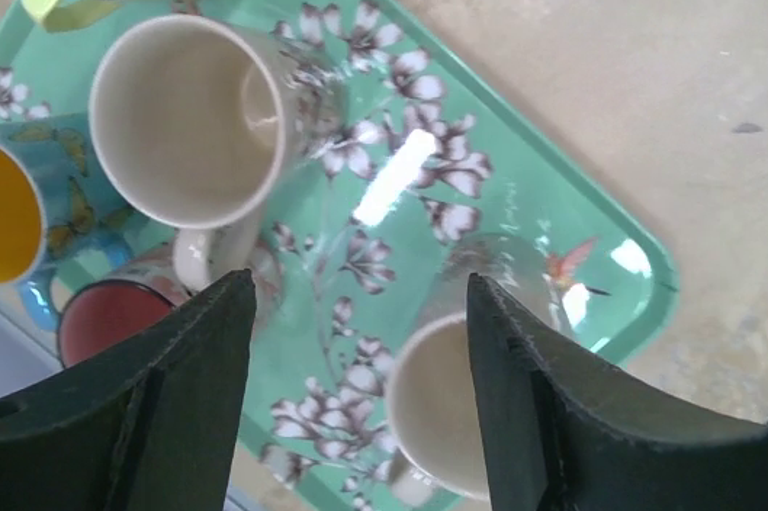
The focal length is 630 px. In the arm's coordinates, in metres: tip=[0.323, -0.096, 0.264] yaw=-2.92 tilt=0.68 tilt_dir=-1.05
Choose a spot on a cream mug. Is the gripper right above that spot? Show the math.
Cream mug: pixel (218, 97)
Spot straight below the gripper: (469, 146)
Error right in the picture ~ -0.142 m
Error up in the picture ~ 0.030 m
Picture right, in the arm's axes = (cos(yaw), sin(yaw)) = (cos(-2.92), sin(-2.92)) = (-0.976, -0.220)
Picture up, in the arm's axes = (-sin(yaw), cos(yaw)) = (0.220, -0.976)
Move = error right * picture right + error up * picture up = -0.142 * (-0.976, -0.220) + 0.030 * (0.220, -0.976) = (0.145, 0.002) m
Target = tip + move = (0.323, -0.096) + (0.145, 0.002) = (0.468, -0.094) m
Distance to move = sqrt(0.145**2 + 0.002**2) = 0.145 m
Lined up (within 0.02 m)? 0.145 >= 0.02, so no
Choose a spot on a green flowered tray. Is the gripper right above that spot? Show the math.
Green flowered tray: pixel (500, 185)
Spot straight below the gripper: (469, 146)
Error right in the picture ~ 0.020 m
Error up in the picture ~ -0.023 m
Picture right, in the arm's axes = (cos(yaw), sin(yaw)) = (cos(-2.92), sin(-2.92)) = (-0.976, -0.220)
Picture up, in the arm's axes = (-sin(yaw), cos(yaw)) = (0.220, -0.976)
Move = error right * picture right + error up * picture up = 0.020 * (-0.976, -0.220) + (-0.023) * (0.220, -0.976) = (-0.025, 0.018) m
Target = tip + move = (0.323, -0.096) + (-0.025, 0.018) = (0.298, -0.078) m
Distance to move = sqrt((-0.025)**2 + 0.018**2) = 0.031 m
Lined up (within 0.02 m)? 0.031 >= 0.02, so no
